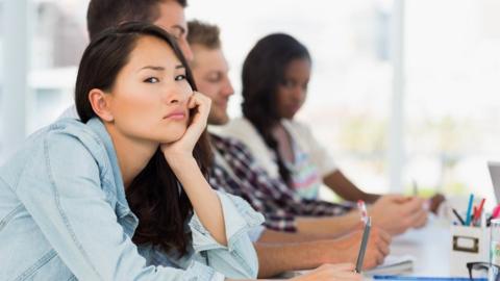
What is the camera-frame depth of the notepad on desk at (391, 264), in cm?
367.3
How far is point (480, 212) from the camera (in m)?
3.656
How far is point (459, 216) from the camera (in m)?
3.679
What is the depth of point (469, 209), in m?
3.646
